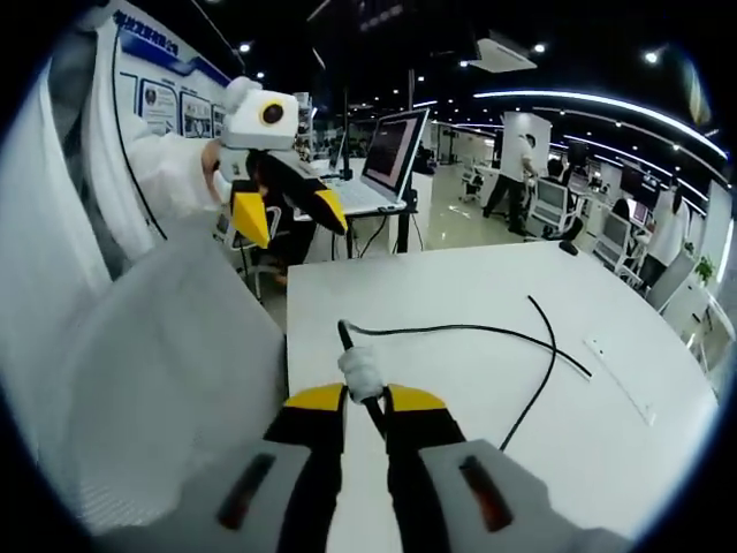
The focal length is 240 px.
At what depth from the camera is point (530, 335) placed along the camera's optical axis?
1.277 feet

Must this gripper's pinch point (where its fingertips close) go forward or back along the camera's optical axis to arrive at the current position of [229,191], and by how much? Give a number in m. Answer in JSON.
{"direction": "forward", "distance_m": 0.055}

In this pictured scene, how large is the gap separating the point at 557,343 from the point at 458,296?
0.811ft

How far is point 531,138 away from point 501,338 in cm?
369.6

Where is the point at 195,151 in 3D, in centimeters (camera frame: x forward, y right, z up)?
(20.1, -20.3, 14.8)

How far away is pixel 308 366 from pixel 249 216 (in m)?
0.251

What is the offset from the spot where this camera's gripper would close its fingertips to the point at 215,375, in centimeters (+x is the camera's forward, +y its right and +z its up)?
(9.5, -17.8, -5.0)

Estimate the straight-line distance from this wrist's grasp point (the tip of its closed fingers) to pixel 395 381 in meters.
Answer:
0.221

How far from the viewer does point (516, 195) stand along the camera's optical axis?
3.041 meters

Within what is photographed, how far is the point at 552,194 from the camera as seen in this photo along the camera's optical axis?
1.972m

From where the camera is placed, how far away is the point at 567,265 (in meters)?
0.649

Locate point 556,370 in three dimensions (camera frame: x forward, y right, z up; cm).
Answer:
(31.0, 33.4, -16.5)

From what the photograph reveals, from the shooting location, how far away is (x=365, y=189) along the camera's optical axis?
0.693 m

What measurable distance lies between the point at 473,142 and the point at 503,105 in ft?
4.596

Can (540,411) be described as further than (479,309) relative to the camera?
No

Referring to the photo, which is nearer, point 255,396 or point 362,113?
point 255,396

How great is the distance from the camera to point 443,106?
448.6cm

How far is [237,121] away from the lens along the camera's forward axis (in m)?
0.169

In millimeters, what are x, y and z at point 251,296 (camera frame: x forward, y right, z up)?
(344, -181, -30)

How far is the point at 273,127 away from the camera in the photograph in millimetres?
196

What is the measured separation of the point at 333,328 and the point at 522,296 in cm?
44.3

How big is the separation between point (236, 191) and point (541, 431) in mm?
463

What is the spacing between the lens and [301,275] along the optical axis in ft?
1.840

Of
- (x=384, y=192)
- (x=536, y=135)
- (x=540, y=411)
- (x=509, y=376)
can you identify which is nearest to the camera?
(x=540, y=411)

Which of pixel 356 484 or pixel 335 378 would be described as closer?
pixel 356 484

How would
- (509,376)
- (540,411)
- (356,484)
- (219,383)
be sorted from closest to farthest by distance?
(356,484) → (219,383) → (540,411) → (509,376)

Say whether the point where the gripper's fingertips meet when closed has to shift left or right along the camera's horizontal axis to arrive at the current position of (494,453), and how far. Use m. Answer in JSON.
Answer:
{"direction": "right", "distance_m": 0.032}
